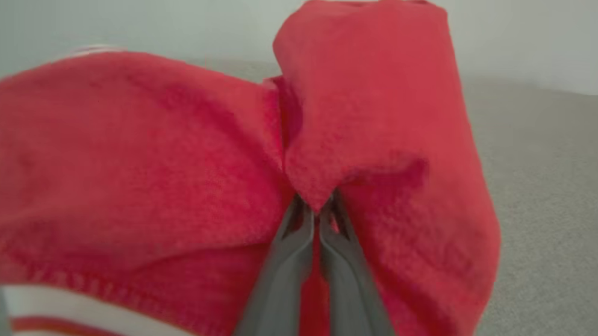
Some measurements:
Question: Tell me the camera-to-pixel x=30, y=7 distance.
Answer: 304 millimetres

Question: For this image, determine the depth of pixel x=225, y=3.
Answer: 342 millimetres

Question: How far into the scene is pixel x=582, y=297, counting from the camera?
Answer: 165 millimetres

